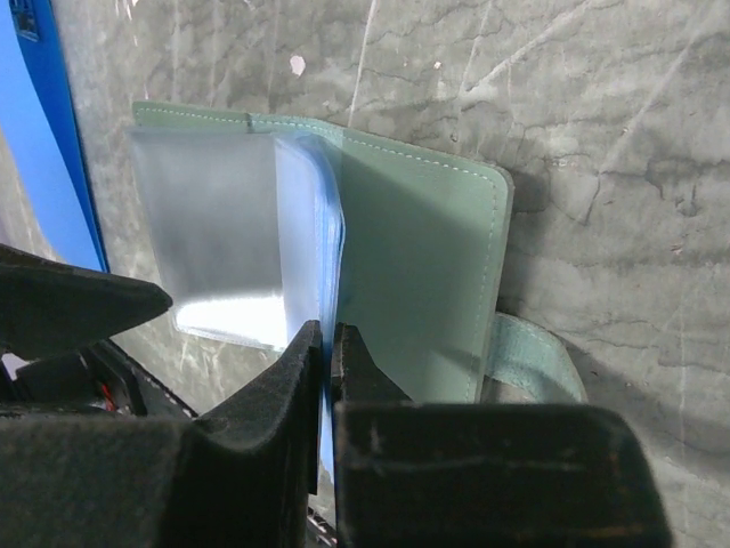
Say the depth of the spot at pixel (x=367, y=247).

Around 15.6 cm.

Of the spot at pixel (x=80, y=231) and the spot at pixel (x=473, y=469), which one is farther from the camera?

I think the spot at pixel (x=80, y=231).

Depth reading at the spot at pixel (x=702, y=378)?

Roughly 10.9 cm from the viewpoint.

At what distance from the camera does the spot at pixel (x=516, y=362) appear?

Its depth is about 14.0 cm.

